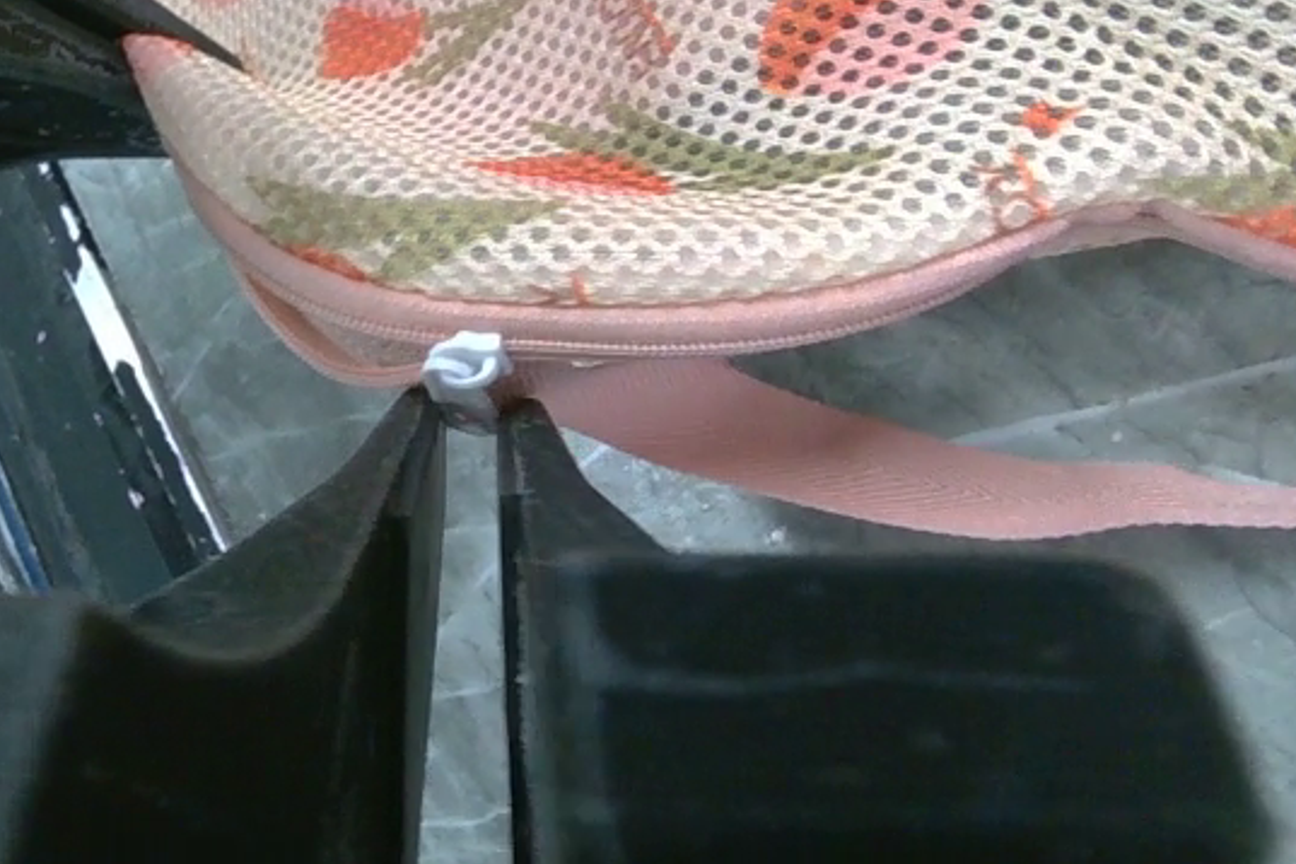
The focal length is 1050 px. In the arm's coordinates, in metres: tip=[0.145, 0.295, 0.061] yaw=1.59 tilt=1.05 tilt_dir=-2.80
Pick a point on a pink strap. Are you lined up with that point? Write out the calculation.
Pink strap: pixel (679, 411)
Spot straight below the gripper: (625, 410)
Offset right in the picture ≈ 0.016 m
Offset up in the picture ≈ 0.001 m
Picture right, in the arm's axes = (cos(yaw), sin(yaw)) = (cos(1.59), sin(1.59)) = (-0.019, 1.000)
Picture up, in the arm's axes = (-sin(yaw), cos(yaw)) = (-1.000, -0.019)
Move = offset right × picture right + offset up × picture up = 0.016 × (-0.019, 1.000) + 0.001 × (-1.000, -0.019) = (-0.001, 0.016) m
New position = tip + move = (0.145, 0.295) + (-0.001, 0.016) = (0.144, 0.311) m
Length of the move = √((-0.001)² + 0.016²) = 0.016 m
Lined up (within 0.02 m)? 0.016 < 0.02, so yes
